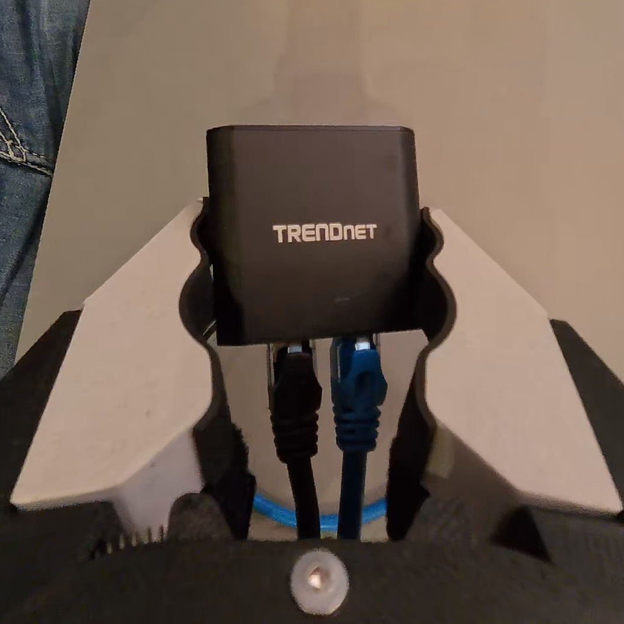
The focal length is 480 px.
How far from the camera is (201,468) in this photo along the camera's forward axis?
0.076m

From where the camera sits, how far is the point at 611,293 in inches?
9.85

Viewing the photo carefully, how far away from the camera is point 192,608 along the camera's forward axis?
0.170 ft

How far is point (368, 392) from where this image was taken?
0.119 metres

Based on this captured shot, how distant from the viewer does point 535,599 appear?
53 mm

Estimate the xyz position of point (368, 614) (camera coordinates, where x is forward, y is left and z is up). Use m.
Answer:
(0.051, -0.006, -0.029)

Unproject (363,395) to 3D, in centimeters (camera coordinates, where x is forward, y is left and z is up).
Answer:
(11.9, -1.2, -1.9)

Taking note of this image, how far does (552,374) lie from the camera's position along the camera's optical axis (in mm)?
80

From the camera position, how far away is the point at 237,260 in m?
0.108

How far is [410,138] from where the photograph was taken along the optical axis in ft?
0.373

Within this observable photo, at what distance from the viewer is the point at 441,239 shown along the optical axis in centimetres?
11.2

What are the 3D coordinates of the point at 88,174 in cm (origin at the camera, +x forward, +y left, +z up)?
(26.4, 12.7, 8.1)
